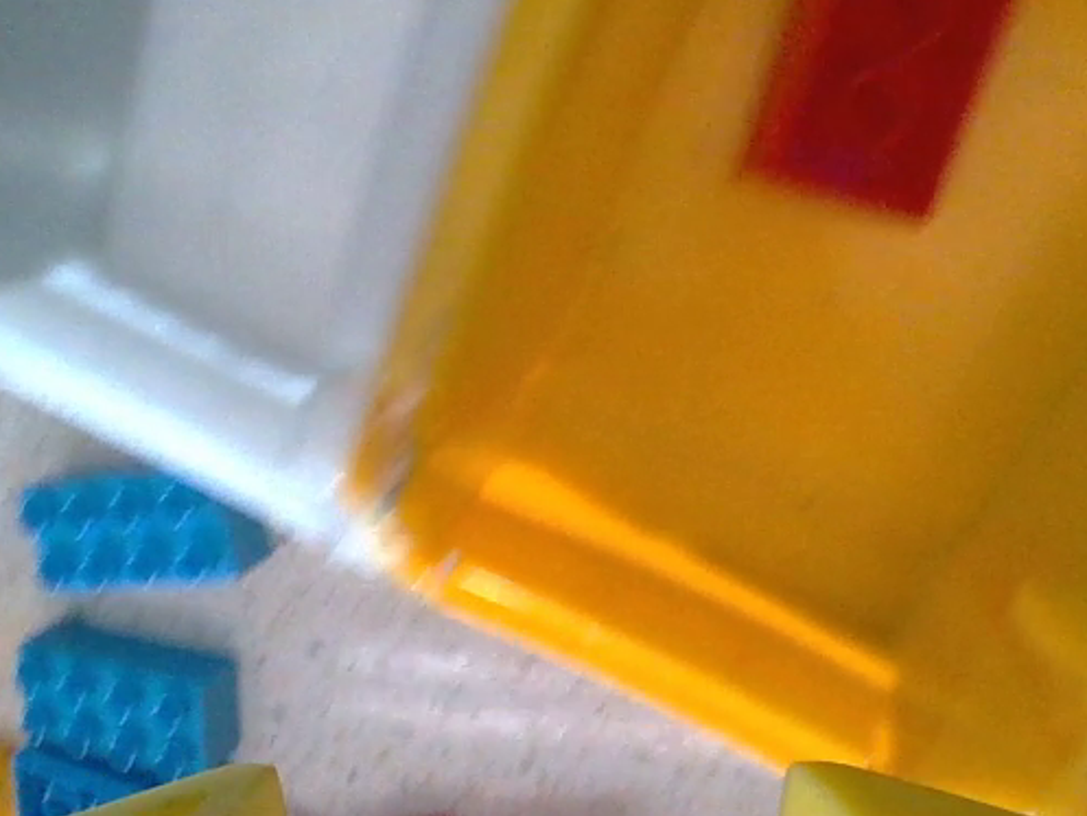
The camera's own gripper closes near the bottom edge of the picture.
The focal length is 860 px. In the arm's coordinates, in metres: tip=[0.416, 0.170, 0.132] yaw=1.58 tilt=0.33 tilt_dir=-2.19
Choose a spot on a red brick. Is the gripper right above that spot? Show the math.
Red brick: pixel (886, 66)
Going straight down, the gripper lands at: (658, 506)
Offset right in the image ≈ 0.041 m
Offset up in the image ≈ 0.091 m
Image right, in the arm's axes = (cos(yaw), sin(yaw)) = (cos(1.58), sin(1.58)) = (-0.009, 1.000)
Image up, in the arm's axes = (-sin(yaw), cos(yaw)) = (-1.000, -0.009)
Move = offset right * image right + offset up * image up = 0.041 * (-0.009, 1.000) + 0.091 * (-1.000, -0.009) = (-0.091, 0.040) m
New position = tip + move = (0.416, 0.170) + (-0.091, 0.040) = (0.325, 0.210) m
Distance to move = sqrt((-0.091)^2 + 0.040^2) = 0.099 m
Lined up (within 0.02 m)? 0.099 >= 0.02, so no
